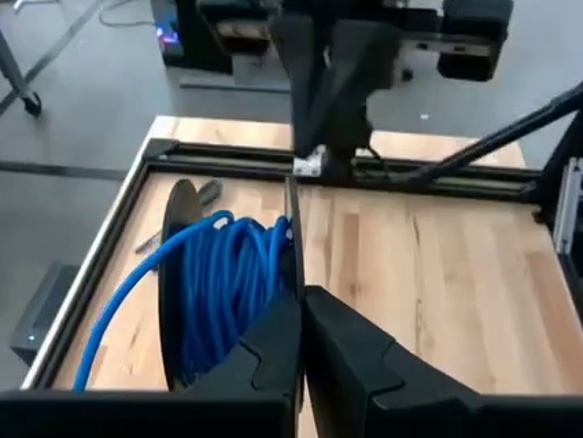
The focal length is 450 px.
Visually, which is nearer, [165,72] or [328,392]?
[328,392]

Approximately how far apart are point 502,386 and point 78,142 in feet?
6.973

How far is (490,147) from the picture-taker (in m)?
0.754

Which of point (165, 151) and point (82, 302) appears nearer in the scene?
point (82, 302)

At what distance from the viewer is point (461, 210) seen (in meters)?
0.810

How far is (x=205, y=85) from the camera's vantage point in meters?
2.517

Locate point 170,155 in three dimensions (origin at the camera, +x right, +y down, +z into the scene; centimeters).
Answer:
(-24.1, -12.5, 87.2)

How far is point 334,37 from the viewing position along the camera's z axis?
251 millimetres

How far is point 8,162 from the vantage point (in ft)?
6.647

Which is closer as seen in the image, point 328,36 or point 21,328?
point 328,36

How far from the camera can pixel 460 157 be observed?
0.780 m

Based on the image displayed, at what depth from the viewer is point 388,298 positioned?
2.241ft

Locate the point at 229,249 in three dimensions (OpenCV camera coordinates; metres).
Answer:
(-0.015, 0.008, 0.110)

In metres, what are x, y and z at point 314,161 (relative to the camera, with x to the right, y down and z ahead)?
(0.043, -0.109, 0.856)

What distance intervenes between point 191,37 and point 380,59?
247.1 cm

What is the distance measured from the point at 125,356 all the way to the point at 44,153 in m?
1.835

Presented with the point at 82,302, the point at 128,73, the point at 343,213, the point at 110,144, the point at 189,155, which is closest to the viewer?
the point at 82,302

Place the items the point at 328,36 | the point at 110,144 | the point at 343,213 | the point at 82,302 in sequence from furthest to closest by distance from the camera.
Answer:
the point at 110,144, the point at 343,213, the point at 82,302, the point at 328,36

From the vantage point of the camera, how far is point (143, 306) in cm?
65.7

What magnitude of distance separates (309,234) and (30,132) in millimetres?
2027

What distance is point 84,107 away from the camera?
2.346 metres

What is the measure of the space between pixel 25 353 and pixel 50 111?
1825 mm

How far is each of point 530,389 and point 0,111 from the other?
267.3 centimetres
